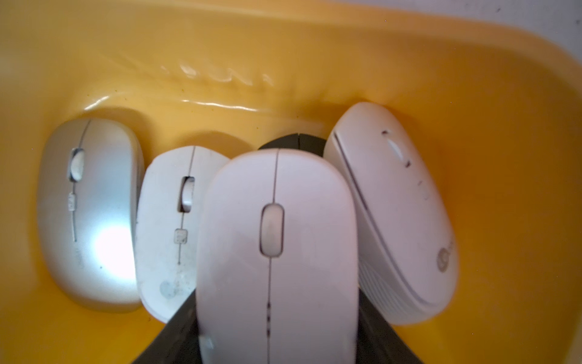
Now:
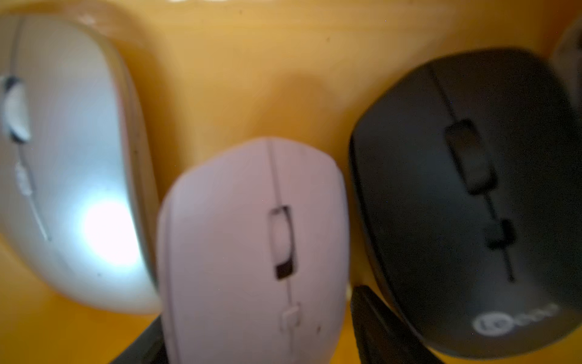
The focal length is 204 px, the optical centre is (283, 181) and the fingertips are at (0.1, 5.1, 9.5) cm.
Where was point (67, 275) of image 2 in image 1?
[78, 269]
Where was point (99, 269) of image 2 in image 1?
[102, 264]
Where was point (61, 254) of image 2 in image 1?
[80, 251]
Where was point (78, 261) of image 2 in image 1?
[89, 257]
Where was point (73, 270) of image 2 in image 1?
[84, 264]
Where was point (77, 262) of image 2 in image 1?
[88, 258]
